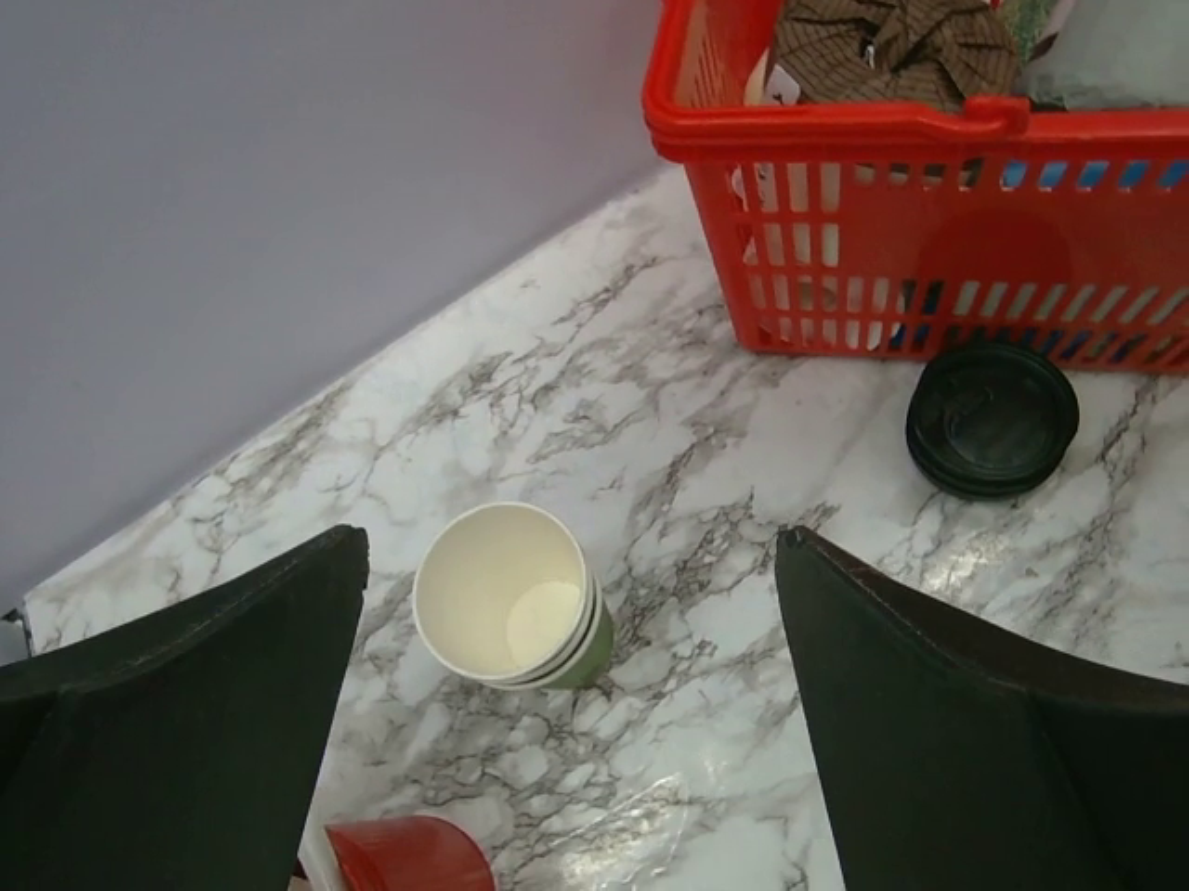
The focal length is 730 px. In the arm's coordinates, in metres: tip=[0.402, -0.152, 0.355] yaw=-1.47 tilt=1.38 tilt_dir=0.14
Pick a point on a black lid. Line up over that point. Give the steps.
Black lid: at (993, 413)
Where the gripper would land: (705, 746)
Error right in the picture ≈ 0.197 m
Error up in the picture ≈ 0.184 m
Picture right, in the arm's axes = (cos(yaw), sin(yaw)) = (cos(-1.47), sin(-1.47)) = (0.101, -0.995)
Picture up, in the arm's axes = (-sin(yaw), cos(yaw)) = (0.995, 0.101)
Move = error right * picture right + error up * picture up = 0.197 * (0.101, -0.995) + 0.184 * (0.995, 0.101) = (0.203, -0.177) m
Target = tip + move = (0.402, -0.152) + (0.203, -0.177) = (0.605, -0.329) m
Distance to move = sqrt(0.203^2 + (-0.177)^2) = 0.269 m
Lined up before moving (within 0.02 m)? 0.269 >= 0.02, so no
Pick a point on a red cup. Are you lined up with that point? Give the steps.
Red cup: at (402, 852)
Where the gripper would land: (705, 746)
Error right in the picture ≈ -0.144 m
Error up in the picture ≈ -0.056 m
Picture right, in the arm's axes = (cos(yaw), sin(yaw)) = (cos(-1.47), sin(-1.47)) = (0.101, -0.995)
Picture up, in the arm's axes = (-sin(yaw), cos(yaw)) = (0.995, 0.101)
Move = error right * picture right + error up * picture up = -0.144 * (0.101, -0.995) + (-0.056) * (0.995, 0.101) = (-0.070, 0.138) m
Target = tip + move = (0.402, -0.152) + (-0.070, 0.138) = (0.332, -0.014) m
Distance to move = sqrt((-0.070)^2 + 0.138^2) = 0.155 m
Lined up (within 0.02 m)? 0.155 >= 0.02, so no
